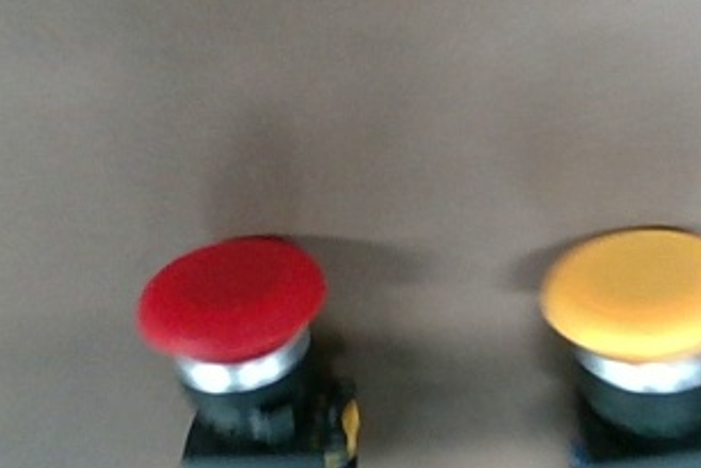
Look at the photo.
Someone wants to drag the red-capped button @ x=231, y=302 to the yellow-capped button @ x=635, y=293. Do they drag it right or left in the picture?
Right.
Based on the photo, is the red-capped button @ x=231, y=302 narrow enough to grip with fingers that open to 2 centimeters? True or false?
False.
